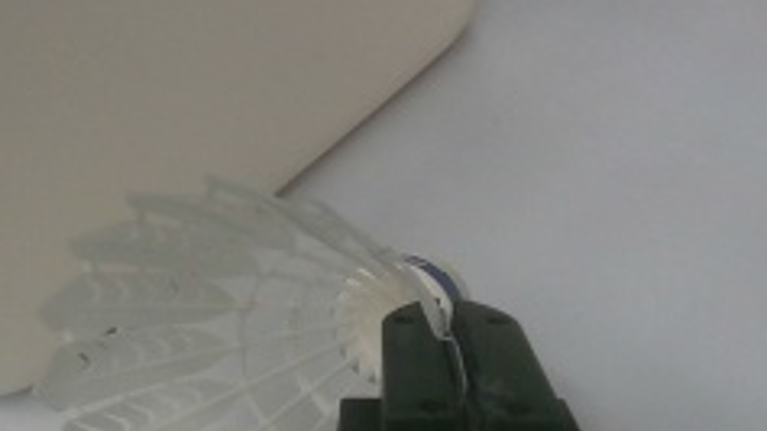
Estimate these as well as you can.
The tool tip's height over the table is 0.083 meters.
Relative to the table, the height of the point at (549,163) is 0.000 meters.
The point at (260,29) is 0.068 meters above the table.
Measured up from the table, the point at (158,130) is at 0.061 meters.
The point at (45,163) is 0.072 meters above the table.
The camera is 0.183 meters above the table.
